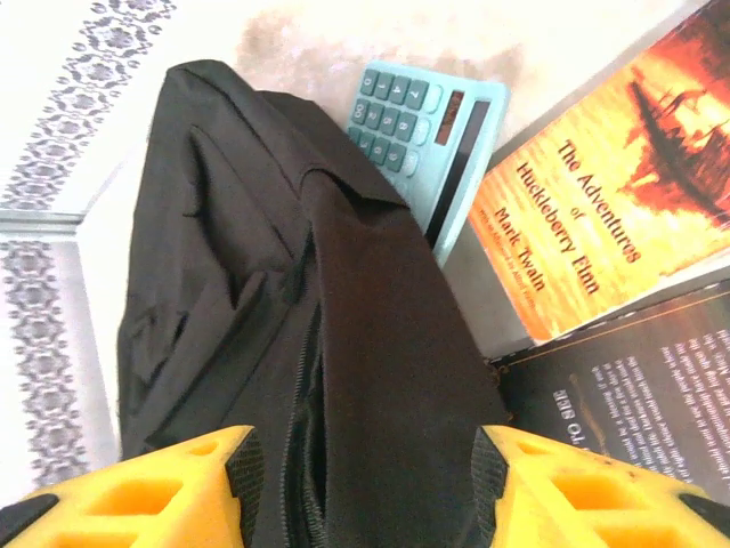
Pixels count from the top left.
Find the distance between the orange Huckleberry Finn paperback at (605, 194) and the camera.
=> 9 inches
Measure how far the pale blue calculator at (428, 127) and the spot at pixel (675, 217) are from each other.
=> 6 inches
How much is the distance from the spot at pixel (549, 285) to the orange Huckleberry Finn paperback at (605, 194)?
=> 2 inches
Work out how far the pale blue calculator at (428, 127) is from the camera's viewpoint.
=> 11 inches
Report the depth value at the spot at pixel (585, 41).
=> 10 inches
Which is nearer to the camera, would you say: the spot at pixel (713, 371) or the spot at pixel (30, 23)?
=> The spot at pixel (713, 371)
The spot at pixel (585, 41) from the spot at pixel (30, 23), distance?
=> 20 inches
